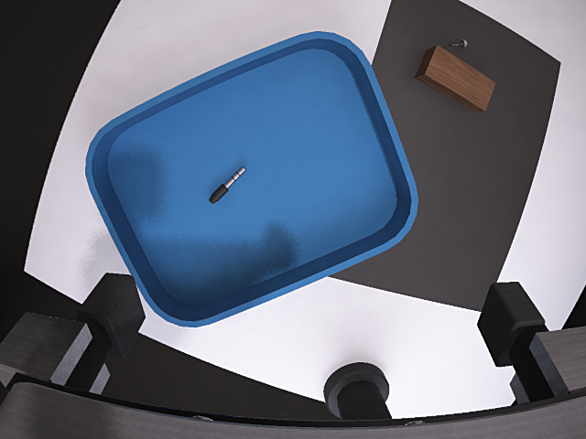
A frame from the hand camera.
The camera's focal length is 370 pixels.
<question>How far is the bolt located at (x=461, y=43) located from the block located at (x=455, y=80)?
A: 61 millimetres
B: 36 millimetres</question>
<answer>A</answer>
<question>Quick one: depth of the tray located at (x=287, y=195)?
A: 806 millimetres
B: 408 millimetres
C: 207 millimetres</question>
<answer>B</answer>
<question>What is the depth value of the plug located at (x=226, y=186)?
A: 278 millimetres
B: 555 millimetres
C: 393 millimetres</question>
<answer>C</answer>
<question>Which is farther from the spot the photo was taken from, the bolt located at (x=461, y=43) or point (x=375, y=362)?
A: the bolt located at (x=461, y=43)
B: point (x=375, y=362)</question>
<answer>B</answer>
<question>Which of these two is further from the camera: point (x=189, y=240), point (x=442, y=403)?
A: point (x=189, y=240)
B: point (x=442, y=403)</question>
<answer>B</answer>
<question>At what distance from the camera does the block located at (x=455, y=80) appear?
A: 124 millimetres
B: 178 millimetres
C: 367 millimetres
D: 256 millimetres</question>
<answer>C</answer>
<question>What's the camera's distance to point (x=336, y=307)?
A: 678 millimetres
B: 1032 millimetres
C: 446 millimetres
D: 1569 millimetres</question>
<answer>C</answer>
